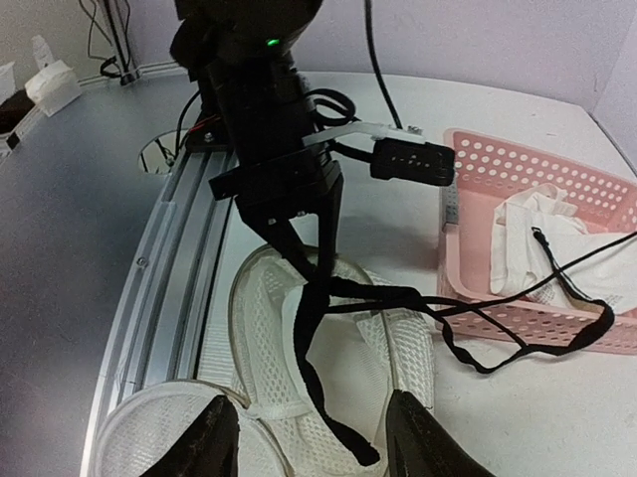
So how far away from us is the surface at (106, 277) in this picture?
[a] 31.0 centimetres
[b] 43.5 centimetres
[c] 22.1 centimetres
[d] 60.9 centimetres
[a]
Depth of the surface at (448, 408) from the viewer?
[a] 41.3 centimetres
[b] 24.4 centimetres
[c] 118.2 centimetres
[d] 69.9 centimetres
[b]
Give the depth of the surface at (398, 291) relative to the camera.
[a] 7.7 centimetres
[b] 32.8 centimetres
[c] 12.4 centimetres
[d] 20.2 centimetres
[d]
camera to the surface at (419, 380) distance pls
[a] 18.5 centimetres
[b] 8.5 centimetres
[a]
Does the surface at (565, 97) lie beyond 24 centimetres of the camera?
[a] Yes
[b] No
[a]
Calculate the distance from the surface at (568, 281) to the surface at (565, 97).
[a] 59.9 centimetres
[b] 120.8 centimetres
[a]
